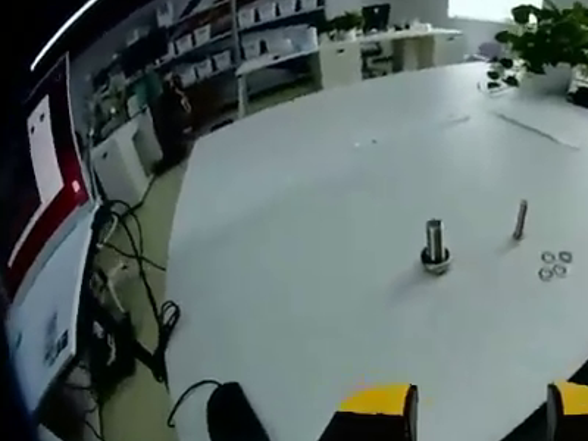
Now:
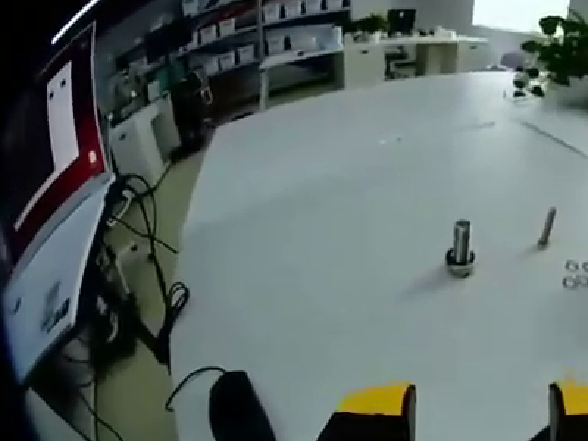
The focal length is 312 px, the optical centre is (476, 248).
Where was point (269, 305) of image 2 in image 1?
[256, 315]
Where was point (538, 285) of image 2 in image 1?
[515, 279]
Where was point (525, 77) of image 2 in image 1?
[499, 67]
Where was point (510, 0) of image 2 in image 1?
out of view
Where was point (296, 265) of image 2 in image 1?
[279, 274]
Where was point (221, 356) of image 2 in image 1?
[215, 369]
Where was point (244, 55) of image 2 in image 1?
[221, 61]
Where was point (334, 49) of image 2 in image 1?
[310, 49]
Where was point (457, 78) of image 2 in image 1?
[432, 73]
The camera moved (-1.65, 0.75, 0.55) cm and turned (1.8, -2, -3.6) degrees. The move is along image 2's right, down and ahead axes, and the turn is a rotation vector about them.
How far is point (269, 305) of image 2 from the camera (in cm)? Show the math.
Same point in image 1: (256, 315)
Lens distortion: too large to triangulate
Estimated depth ≈ 30.6 cm
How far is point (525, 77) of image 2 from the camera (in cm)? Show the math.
Same point in image 1: (499, 67)
Lens distortion: too large to triangulate
Estimated depth ≈ 89.6 cm
